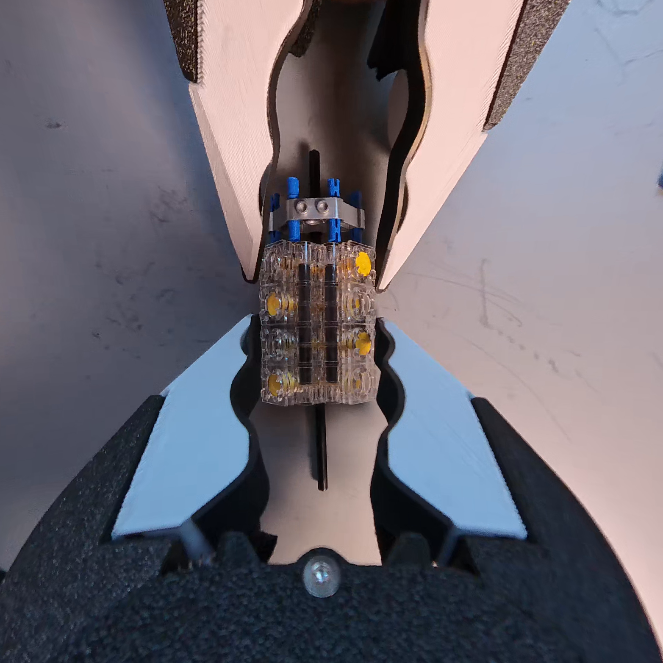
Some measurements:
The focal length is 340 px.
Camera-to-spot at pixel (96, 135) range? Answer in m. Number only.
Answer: 0.165
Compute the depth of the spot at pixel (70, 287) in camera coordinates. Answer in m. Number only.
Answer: 0.162
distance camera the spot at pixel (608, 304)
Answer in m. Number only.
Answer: 0.160
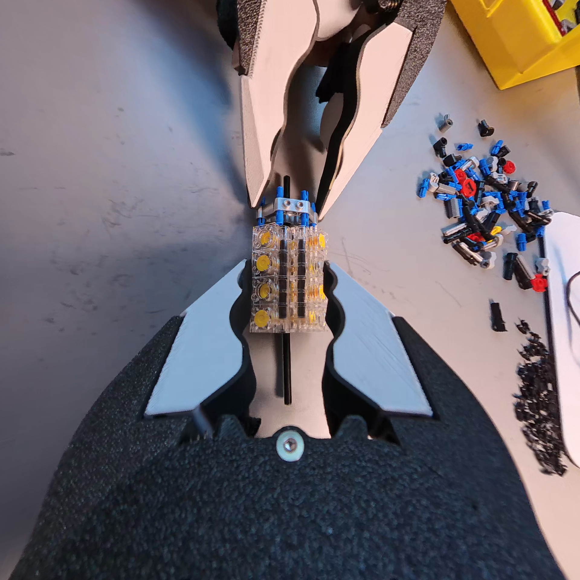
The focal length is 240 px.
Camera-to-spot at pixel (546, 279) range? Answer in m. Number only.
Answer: 0.222
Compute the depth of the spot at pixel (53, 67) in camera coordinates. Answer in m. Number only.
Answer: 0.153
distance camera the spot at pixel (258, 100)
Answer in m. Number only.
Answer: 0.120
